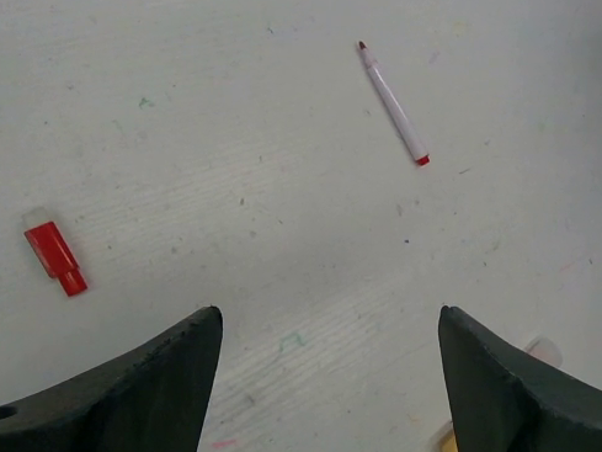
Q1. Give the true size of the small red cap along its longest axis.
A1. 0.043m

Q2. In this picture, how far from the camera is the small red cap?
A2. 0.208m

